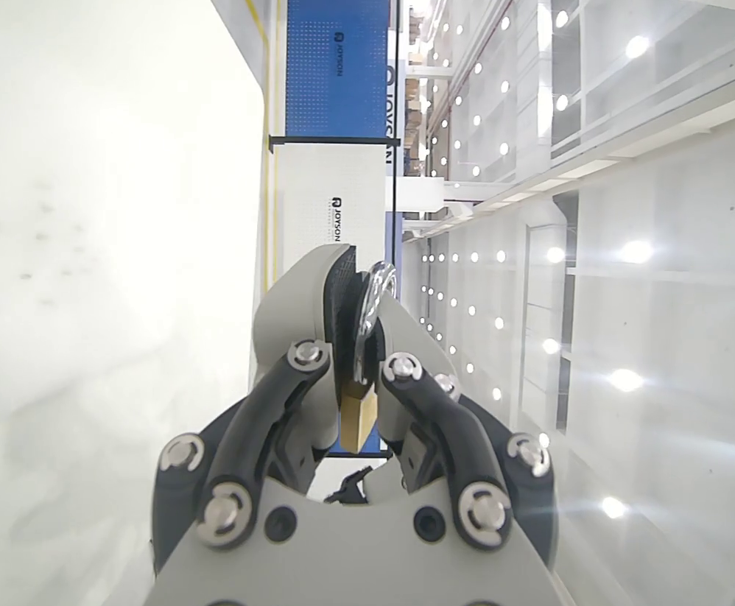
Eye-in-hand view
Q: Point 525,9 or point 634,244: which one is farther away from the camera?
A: point 525,9
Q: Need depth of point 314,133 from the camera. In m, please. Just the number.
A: 3.2
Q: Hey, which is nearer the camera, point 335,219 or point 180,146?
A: point 180,146
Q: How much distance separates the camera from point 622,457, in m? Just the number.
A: 6.4
